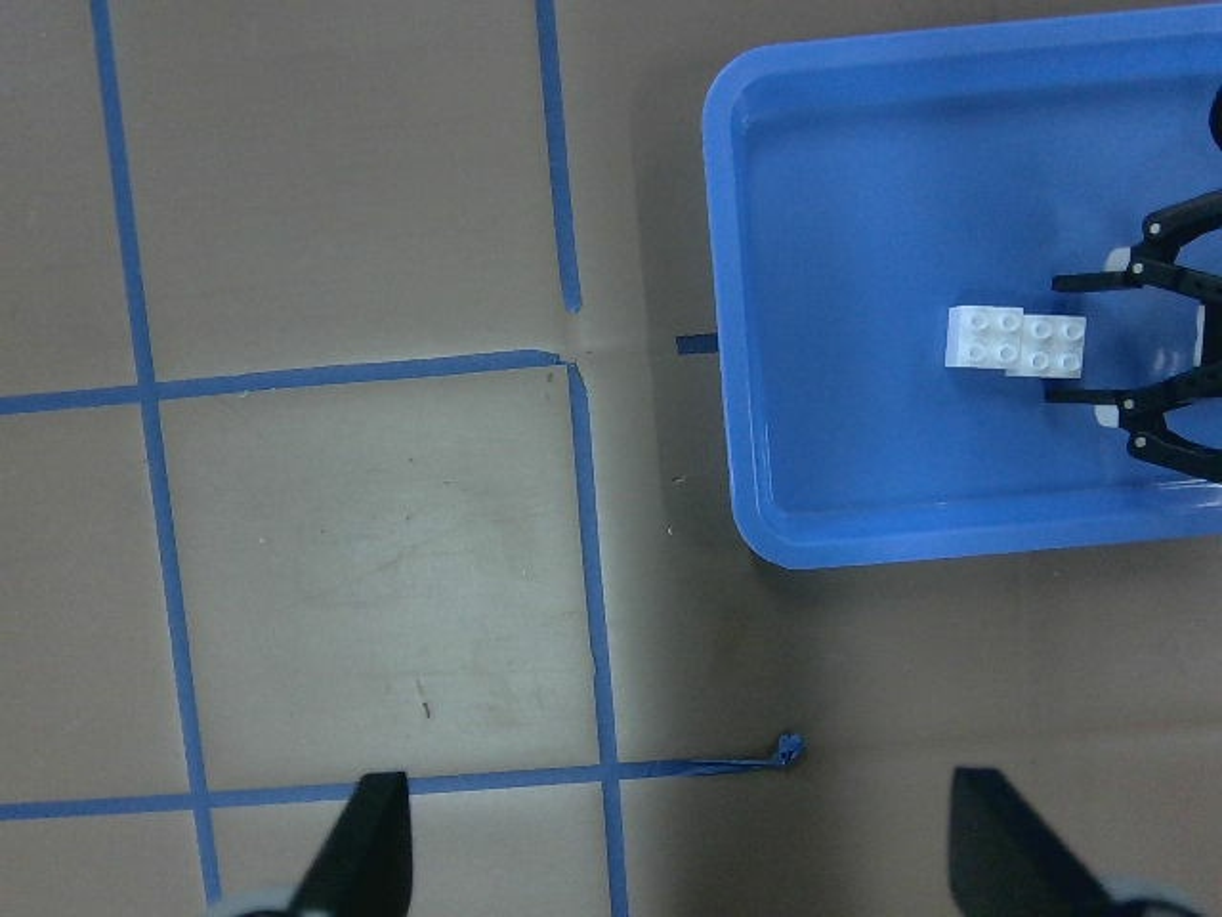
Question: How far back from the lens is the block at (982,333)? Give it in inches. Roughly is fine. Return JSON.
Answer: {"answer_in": 18}

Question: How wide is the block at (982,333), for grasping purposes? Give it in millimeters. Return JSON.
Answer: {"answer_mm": 36}

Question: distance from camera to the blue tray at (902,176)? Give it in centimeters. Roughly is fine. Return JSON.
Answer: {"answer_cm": 47}

